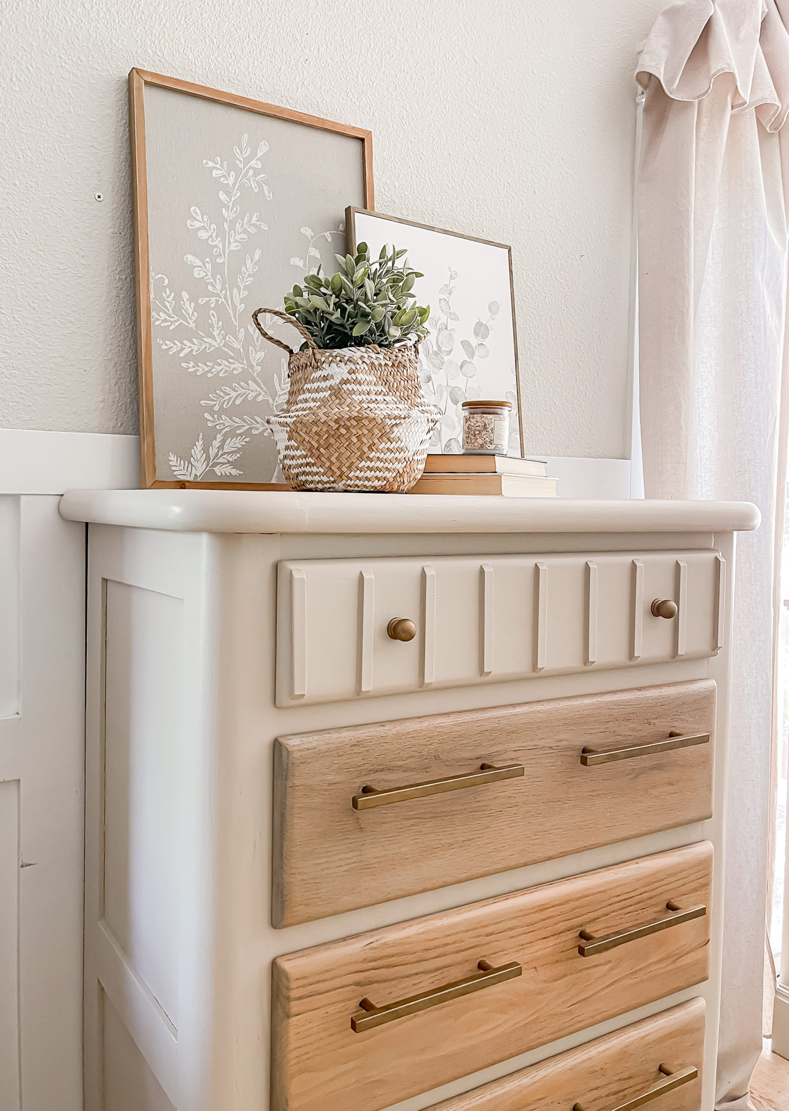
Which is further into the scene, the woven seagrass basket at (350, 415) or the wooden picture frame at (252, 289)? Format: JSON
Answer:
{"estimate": "wooden picture frame"}
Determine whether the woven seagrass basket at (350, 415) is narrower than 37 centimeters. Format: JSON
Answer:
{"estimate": true}
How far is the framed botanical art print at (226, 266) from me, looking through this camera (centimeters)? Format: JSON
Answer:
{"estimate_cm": 178.6}
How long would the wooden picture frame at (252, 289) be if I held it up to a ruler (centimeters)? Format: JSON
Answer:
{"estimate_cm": 57.0}
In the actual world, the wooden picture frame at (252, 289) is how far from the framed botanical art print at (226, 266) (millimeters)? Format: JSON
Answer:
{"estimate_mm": 53}
